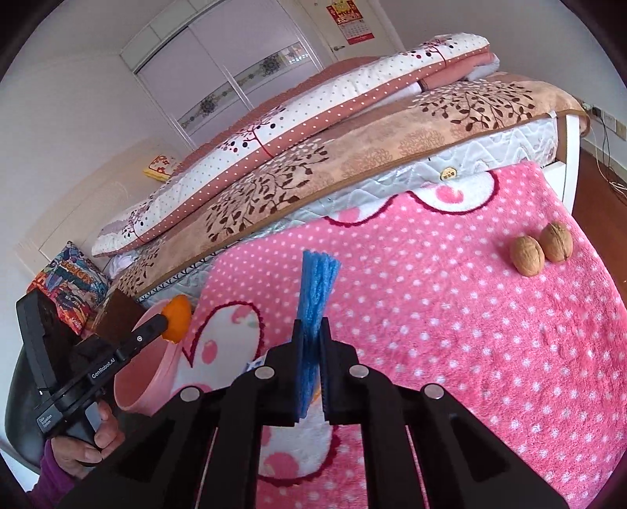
For the log: distance between the point at <312, 351> and the point at <149, 284>? Use m.

Around 0.712 metres.

What's the distance to the point at <475, 243> from the camera position? Use m.

The camera is 0.196 metres from the point at <475, 243>.

Judging from the image, how far is the point at <475, 243> from the point at <501, 243>? Use m.

I get 0.029 metres.

What's the depth of the point at <149, 284> in this frame? Use m.

It's about 0.623 metres away.

In this picture, how far from the camera is the point at <501, 243>? Use m.

Somewhere near 0.179 metres.

Depth of the point at <287, 77> from the viewer? Use m.

The point at <287, 77> sits about 1.941 metres away.

What's the 3D distance the point at <287, 77> to the point at <450, 321>? Use m.

Roughly 2.696 metres in a straight line.

If I'm looking through this camera, how far away is the point at <450, 321>? Use m.

The depth is 0.168 metres.

